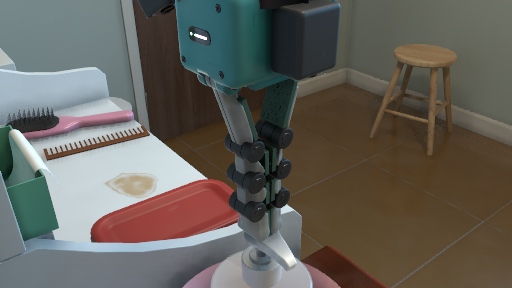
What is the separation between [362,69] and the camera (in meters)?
3.009

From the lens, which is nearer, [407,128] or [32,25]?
[32,25]

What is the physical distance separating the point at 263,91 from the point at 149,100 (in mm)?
728

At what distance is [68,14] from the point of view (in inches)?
74.95

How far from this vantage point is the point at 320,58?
24.2 cm

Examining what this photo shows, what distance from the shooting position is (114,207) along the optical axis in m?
0.650

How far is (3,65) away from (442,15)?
85.95 inches

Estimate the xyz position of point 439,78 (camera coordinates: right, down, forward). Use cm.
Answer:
(101.9, -36.4, 258.1)

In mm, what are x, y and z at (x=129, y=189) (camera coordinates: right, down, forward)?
(-187, 67, 687)

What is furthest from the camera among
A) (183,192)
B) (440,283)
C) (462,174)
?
(462,174)

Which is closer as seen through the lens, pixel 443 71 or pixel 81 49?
pixel 81 49

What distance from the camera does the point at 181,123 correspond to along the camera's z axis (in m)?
2.462

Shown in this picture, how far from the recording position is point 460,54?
243.9 cm

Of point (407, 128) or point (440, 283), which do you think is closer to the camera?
point (440, 283)

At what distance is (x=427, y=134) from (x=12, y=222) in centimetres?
218.5

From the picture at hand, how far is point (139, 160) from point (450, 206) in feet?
5.072

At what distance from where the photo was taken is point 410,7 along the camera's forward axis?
8.500 ft

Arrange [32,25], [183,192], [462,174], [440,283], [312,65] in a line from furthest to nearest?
1. [462,174]
2. [32,25]
3. [440,283]
4. [183,192]
5. [312,65]

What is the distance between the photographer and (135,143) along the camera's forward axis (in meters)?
0.811

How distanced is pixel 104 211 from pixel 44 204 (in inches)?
11.34

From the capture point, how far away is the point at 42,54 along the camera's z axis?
6.238 ft

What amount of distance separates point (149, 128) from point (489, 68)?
1.739m

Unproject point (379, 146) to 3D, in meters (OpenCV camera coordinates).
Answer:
(0.629, 0.013, 2.367)
